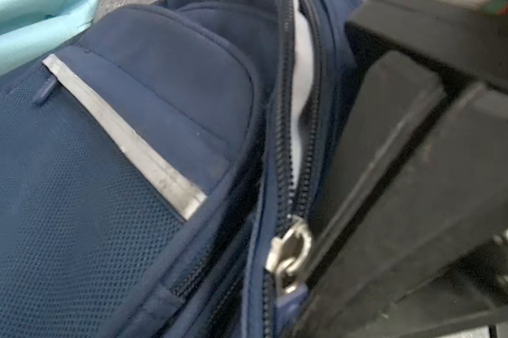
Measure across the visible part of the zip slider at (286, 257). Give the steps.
True size ≈ 1.8 cm
Endpoints: (276, 290), (300, 217)
Apparent size = √((300 − 276)² + (290 − 217)²) = 77 px
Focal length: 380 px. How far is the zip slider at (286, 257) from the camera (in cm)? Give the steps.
Distance = focal length × true size ÷ apparent size = 380 × 1.8 ÷ 77 = 8.9 cm
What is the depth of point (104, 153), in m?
0.163
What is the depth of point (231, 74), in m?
0.145
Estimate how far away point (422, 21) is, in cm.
9.1
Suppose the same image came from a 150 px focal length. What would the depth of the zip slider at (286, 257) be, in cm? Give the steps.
Distance = focal length × true size ÷ apparent size = 150 × 1.8 ÷ 77 = 3.5 cm
